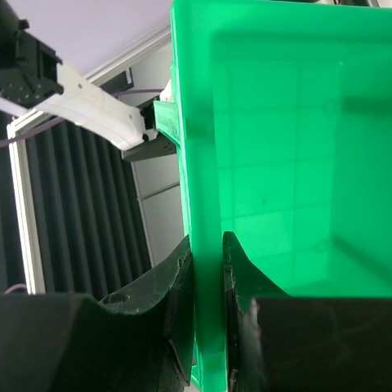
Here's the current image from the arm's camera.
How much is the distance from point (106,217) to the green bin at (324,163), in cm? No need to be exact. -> approximately 317 cm
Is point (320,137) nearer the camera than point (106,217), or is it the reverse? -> point (320,137)
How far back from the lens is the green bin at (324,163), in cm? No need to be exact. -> approximately 23 cm
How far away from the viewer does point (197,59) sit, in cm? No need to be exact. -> approximately 9 cm
